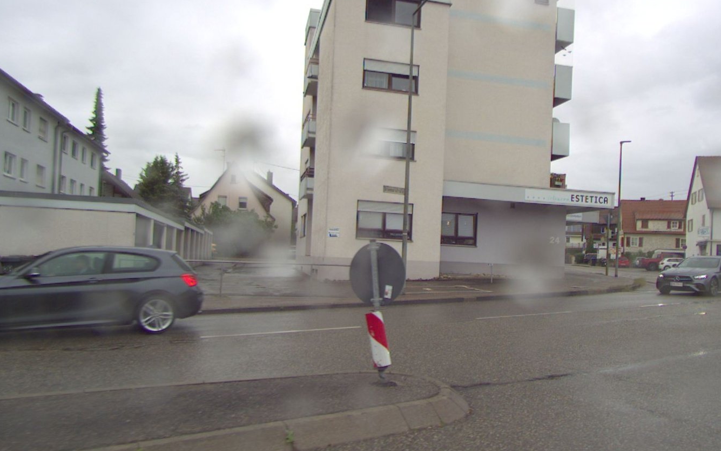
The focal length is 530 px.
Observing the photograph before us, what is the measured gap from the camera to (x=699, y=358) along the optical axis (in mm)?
7251

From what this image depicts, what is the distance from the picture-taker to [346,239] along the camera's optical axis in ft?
72.7

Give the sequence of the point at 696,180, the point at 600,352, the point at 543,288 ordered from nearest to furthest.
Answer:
1. the point at 600,352
2. the point at 543,288
3. the point at 696,180

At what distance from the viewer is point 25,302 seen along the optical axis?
8.06m

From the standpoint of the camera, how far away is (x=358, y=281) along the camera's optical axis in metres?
5.10

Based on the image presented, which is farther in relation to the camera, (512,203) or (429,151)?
(512,203)

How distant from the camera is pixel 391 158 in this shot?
74.5 ft

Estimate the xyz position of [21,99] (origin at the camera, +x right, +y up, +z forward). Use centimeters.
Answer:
(-1784, 640, 2876)

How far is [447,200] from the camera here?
24990 mm

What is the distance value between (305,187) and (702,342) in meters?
20.6

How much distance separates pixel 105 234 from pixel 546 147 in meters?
20.3

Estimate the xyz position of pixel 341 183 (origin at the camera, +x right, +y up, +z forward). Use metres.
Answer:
(-0.79, 1.65, 22.23)

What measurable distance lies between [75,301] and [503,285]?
13808 mm

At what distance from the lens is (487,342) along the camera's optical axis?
8022 mm

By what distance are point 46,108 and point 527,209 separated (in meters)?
28.0

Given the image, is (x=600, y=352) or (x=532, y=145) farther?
(x=532, y=145)

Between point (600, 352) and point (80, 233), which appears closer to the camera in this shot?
point (600, 352)

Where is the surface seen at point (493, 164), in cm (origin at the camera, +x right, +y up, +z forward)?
(640, 281, 2555)

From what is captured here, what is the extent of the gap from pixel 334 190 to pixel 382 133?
3.20 m

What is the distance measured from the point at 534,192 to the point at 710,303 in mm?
10621

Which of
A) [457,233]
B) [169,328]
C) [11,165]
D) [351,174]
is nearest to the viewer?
[169,328]

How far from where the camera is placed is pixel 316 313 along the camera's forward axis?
5.04 m

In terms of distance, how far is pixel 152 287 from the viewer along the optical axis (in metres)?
8.85
